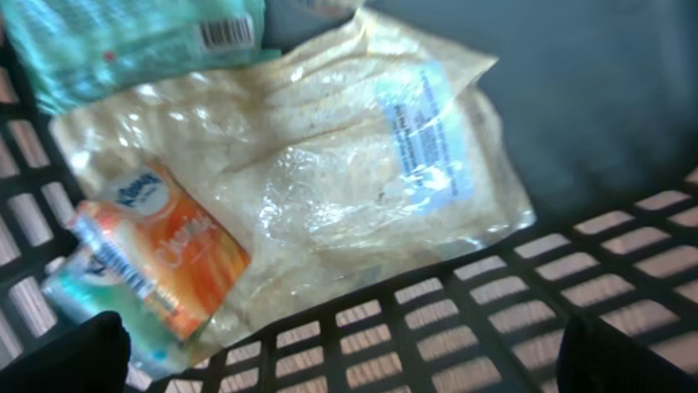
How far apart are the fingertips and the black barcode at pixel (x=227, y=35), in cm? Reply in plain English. The distance separating the black barcode at pixel (x=227, y=35) from the fingertips is 16.7 cm.
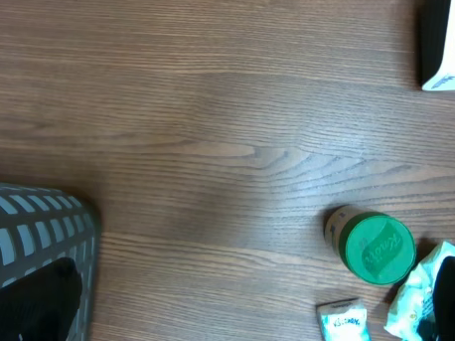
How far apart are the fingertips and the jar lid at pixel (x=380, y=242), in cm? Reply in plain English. The distance separating the jar lid at pixel (x=380, y=242) from the fingertips is 24.5 cm.
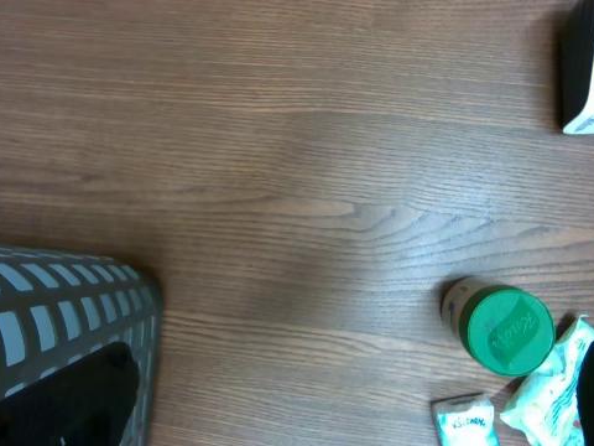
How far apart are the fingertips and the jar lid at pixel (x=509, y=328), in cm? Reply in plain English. The distance separating the jar lid at pixel (x=509, y=328) from the fingertips is 24.4 cm.
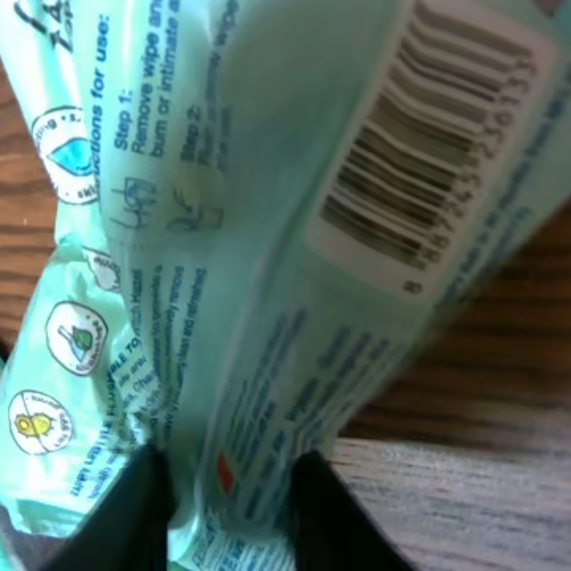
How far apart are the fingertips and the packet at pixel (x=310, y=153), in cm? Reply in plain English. The distance separating the packet at pixel (x=310, y=153) from the fingertips is 5.8 cm.
